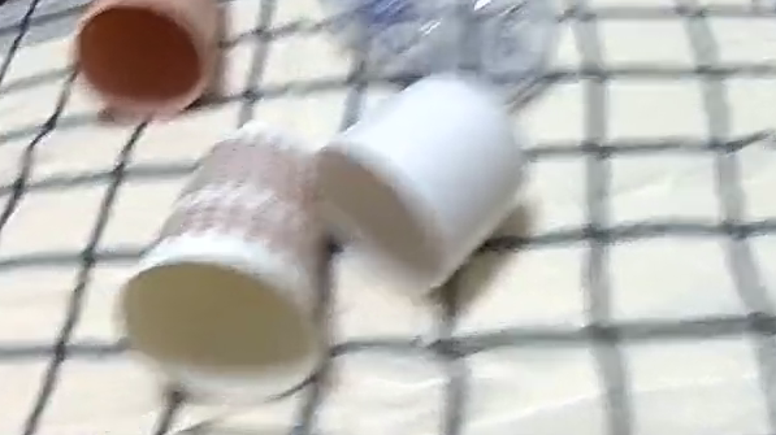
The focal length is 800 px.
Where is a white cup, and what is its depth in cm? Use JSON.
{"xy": [425, 177], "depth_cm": 27.9}
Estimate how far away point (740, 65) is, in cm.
39.8
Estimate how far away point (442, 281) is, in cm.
30.0
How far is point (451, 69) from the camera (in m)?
0.36
